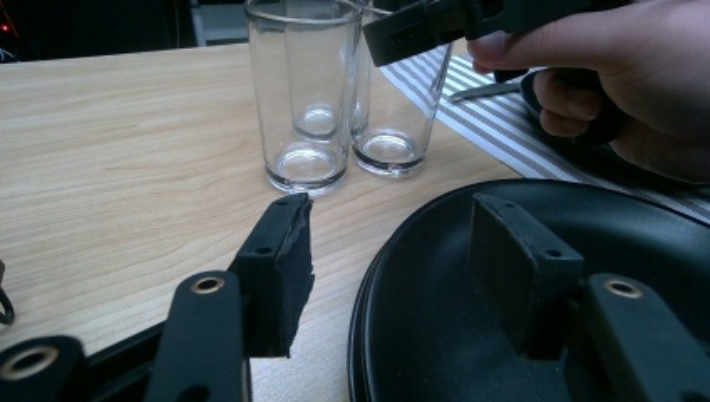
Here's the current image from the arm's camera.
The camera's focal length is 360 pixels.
What distance is the spot at (x=570, y=151) from the camera at, in centimeters?
31.1 centimetres
how far away is the spot at (x=555, y=126) from the camera in this shot
(Unit: centimeters)
21.1 centimetres
which one is more distant the spot at (x=451, y=344) or the spot at (x=96, y=128)
the spot at (x=96, y=128)
Need the farther of the spot at (x=652, y=119) and the spot at (x=186, y=82) from the camera.
the spot at (x=186, y=82)
Estimate the camera's range to the spot at (x=491, y=335). (Unit: centimeters)
15.9 centimetres
